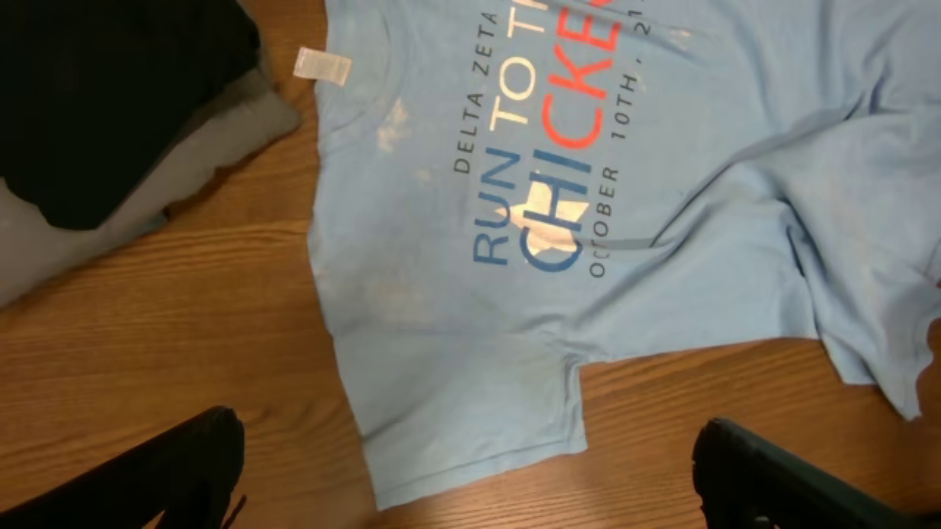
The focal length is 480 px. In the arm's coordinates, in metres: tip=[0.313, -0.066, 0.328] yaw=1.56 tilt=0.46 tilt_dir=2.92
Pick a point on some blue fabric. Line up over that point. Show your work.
Blue fabric: pixel (632, 184)
Where the gripper would land: (431, 299)
Offset right in the picture ~ 0.187 m
Offset up in the picture ~ 0.109 m
Picture right, in the arm's axes = (cos(yaw), sin(yaw)) = (cos(1.56), sin(1.56)) = (0.011, 1.000)
Picture up, in the arm's axes = (-sin(yaw), cos(yaw)) = (-1.000, 0.011)
Move = offset right * picture right + offset up * picture up = 0.187 * (0.011, 1.000) + 0.109 * (-1.000, 0.011) = (-0.107, 0.188) m
Goal = tip + move = (0.313, -0.066) + (-0.107, 0.188) = (0.206, 0.122) m
Distance to move = sqrt((-0.107)**2 + 0.188**2) = 0.216 m
Lined up to begin with (within 0.02 m)? 0.216 >= 0.02, so no
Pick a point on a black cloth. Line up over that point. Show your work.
Black cloth: pixel (115, 65)
Where the gripper would land: (431, 299)
Offset right in the picture ~ -0.204 m
Offset up in the picture ~ 0.156 m
Picture right, in the arm's axes = (cos(yaw), sin(yaw)) = (cos(1.56), sin(1.56)) = (0.011, 1.000)
Picture up, in the arm's axes = (-sin(yaw), cos(yaw)) = (-1.000, 0.011)
Move = offset right * picture right + offset up * picture up = -0.204 * (0.011, 1.000) + 0.156 * (-1.000, 0.011) = (-0.158, -0.202) m
Goal = tip + move = (0.313, -0.066) + (-0.158, -0.202) = (0.155, -0.268) m
Distance to move = sqrt((-0.158)**2 + (-0.202)**2) = 0.256 m
Lined up to begin with (within 0.02 m)? 0.256 >= 0.02, so no
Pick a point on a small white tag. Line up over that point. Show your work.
Small white tag: pixel (325, 66)
Where the gripper would land: (431, 299)
Offset right in the picture ~ -0.094 m
Offset up in the picture ~ 0.203 m
Picture right, in the arm's axes = (cos(yaw), sin(yaw)) = (cos(1.56), sin(1.56)) = (0.011, 1.000)
Picture up, in the arm's axes = (-sin(yaw), cos(yaw)) = (-1.000, 0.011)
Move = offset right * picture right + offset up * picture up = -0.094 * (0.011, 1.000) + 0.203 * (-1.000, 0.011) = (-0.204, -0.092) m
Goal = tip + move = (0.313, -0.066) + (-0.204, -0.092) = (0.109, -0.158) m
Distance to move = sqrt((-0.204)**2 + (-0.092)**2) = 0.224 m
Lined up to begin with (within 0.02 m)? 0.224 >= 0.02, so no
